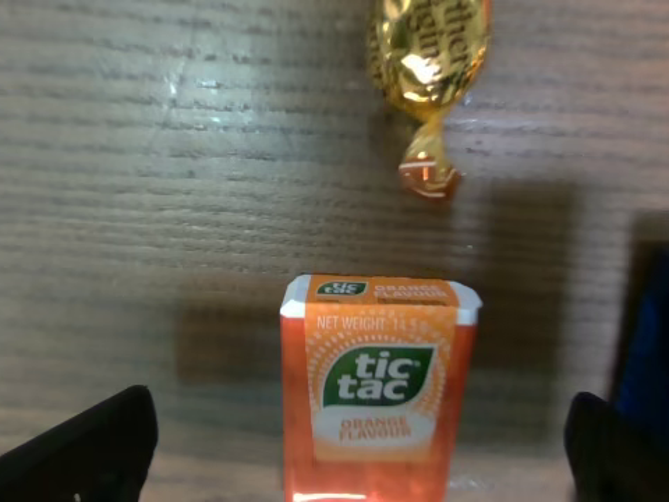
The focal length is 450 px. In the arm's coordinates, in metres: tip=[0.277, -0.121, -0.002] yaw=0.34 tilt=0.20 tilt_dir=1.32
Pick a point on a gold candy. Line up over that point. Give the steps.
Gold candy: pixel (427, 34)
Where the gripper would land: (350, 393)
Error right in the image ≈ 0.011 m
Error up in the image ≈ 0.074 m
Image right, in the arm's axes = (cos(yaw), sin(yaw)) = (cos(0.34), sin(0.34)) = (0.943, 0.333)
Image up, in the arm's axes = (-sin(yaw), cos(yaw)) = (-0.333, 0.943)
Move = error right × image right + error up × image up = 0.011 × (0.943, 0.333) + 0.074 × (-0.333, 0.943) = (-0.014, 0.073) m
New position = tip + move = (0.277, -0.121) + (-0.014, 0.073) = (0.263, -0.048) m
Length of the move = √((-0.014)² + 0.073²) = 0.074 m
Already lined up (within 0.02 m)? 0.074 ≥ 0.02, so no
